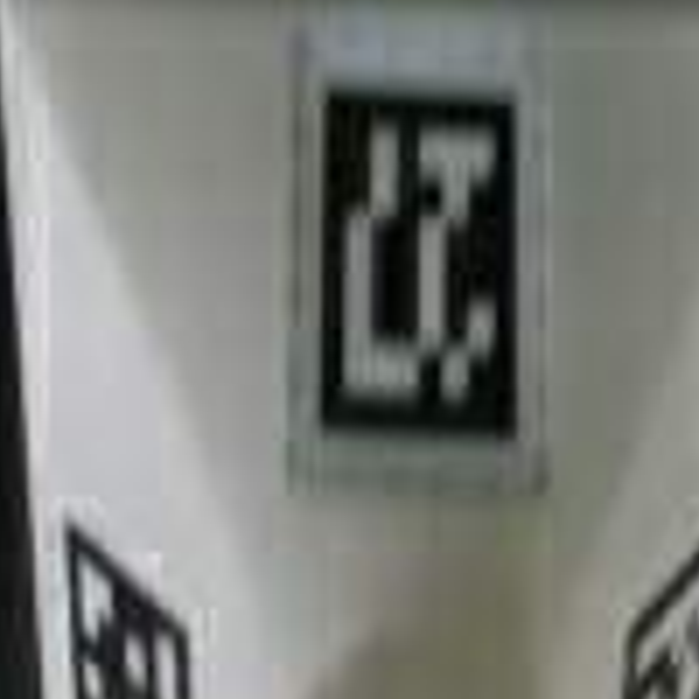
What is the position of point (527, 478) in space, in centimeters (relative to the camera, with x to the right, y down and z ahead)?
(1.8, 0.7, 11.1)

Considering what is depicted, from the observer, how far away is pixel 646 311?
0.369 feet

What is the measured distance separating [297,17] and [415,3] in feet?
0.039

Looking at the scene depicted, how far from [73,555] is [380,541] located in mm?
34

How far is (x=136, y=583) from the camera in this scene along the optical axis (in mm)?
115

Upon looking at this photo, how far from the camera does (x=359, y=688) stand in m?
0.111

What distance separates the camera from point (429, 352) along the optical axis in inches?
4.31

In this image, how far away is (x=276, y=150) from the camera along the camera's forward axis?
4.29 inches

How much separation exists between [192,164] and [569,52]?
3.8 centimetres

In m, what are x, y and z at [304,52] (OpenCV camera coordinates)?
(-0.005, -0.017, 0.110)

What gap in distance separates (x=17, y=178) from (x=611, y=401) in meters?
0.061

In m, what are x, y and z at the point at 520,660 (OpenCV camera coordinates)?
(0.017, 0.018, 0.112)

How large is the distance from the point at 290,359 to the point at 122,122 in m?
0.021

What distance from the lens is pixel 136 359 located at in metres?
0.111

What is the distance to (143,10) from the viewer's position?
10.9 cm

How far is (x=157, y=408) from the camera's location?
11.1 centimetres

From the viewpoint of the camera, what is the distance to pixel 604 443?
0.370 ft
